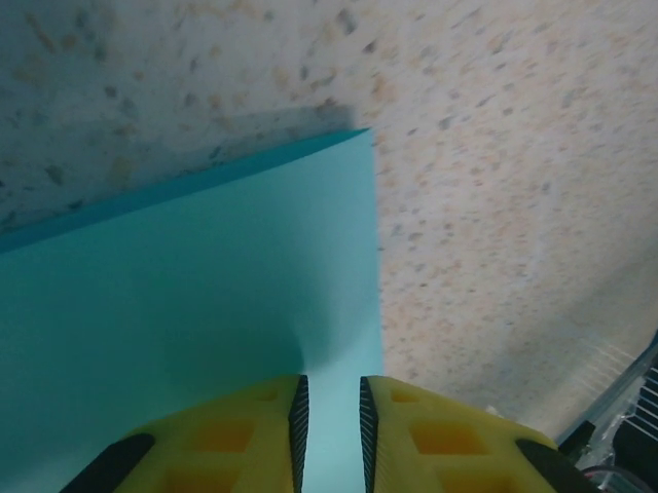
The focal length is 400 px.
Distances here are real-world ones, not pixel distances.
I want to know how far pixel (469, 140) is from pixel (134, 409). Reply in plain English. Close to 10.6 cm.
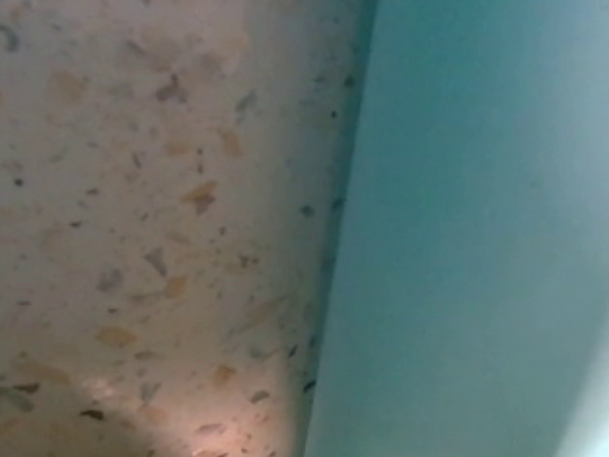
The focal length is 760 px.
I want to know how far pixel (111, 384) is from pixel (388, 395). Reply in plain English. Close to 2.8 cm.
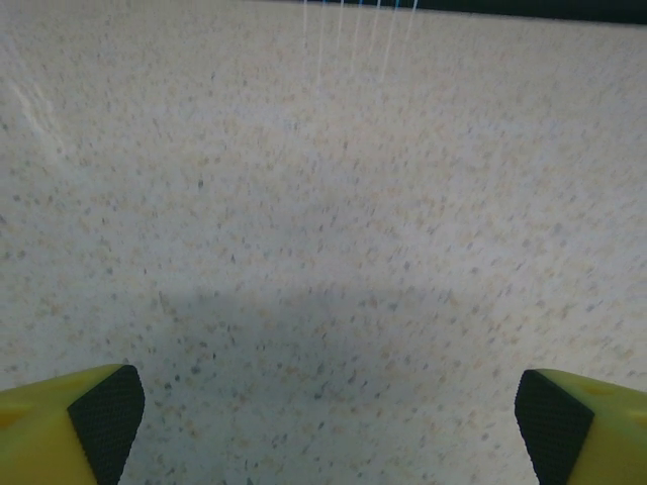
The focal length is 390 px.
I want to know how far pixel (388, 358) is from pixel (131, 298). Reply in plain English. Close to 12.4 cm.
